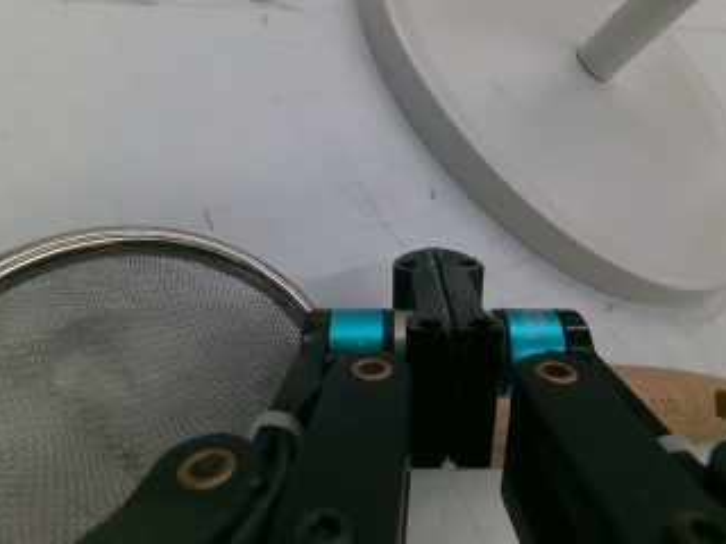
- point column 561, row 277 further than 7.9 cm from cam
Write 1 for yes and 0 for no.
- 1
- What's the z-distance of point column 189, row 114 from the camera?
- The depth is 12 cm.
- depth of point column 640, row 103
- 21 cm from the camera.
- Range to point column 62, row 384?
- It's about 9 cm away.
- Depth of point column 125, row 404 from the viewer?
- Roughly 9 cm from the viewpoint.
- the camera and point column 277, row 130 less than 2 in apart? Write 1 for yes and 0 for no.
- 0
